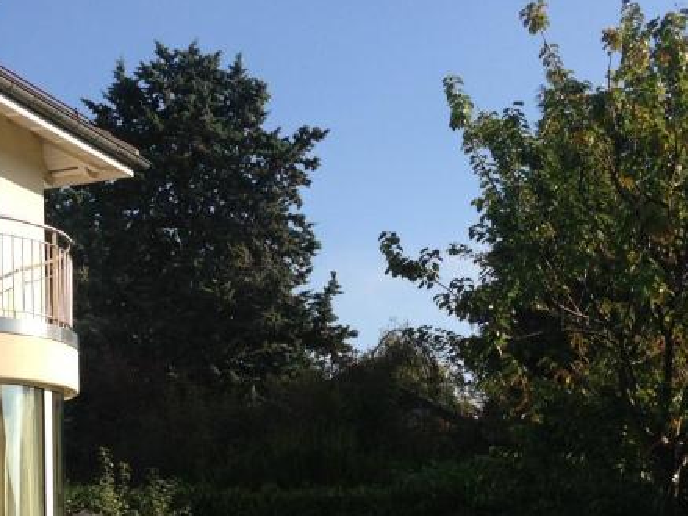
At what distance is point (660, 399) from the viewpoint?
44.5ft

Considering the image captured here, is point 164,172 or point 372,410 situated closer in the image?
point 372,410

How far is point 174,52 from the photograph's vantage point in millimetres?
45067

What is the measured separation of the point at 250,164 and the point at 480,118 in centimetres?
2990

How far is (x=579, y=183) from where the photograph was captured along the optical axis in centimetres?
1381

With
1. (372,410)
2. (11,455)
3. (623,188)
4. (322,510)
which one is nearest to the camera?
(623,188)

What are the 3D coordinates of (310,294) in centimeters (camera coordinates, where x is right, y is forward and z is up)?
(-92, 4167, -100)

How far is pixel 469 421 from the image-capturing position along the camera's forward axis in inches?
1159

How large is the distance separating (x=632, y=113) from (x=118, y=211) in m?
30.5

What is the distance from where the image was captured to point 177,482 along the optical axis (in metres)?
26.4

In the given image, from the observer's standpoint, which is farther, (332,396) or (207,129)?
(207,129)

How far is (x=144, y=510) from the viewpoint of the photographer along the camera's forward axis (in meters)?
24.8

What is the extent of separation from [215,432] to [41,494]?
15213 mm

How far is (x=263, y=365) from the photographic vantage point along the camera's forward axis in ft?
132

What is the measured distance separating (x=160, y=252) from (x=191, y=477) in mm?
11622

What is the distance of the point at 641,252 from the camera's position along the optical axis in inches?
524

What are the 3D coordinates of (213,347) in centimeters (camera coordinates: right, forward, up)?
(-343, 4014, -236)

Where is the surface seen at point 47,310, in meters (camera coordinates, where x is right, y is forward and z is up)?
(-3.73, 19.12, -0.65)

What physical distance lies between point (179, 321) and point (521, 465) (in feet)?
88.1

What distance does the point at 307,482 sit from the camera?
1056 inches

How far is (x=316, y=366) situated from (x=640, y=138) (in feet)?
87.7

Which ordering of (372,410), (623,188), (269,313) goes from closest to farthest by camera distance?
1. (623,188)
2. (372,410)
3. (269,313)

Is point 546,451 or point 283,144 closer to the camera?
point 546,451
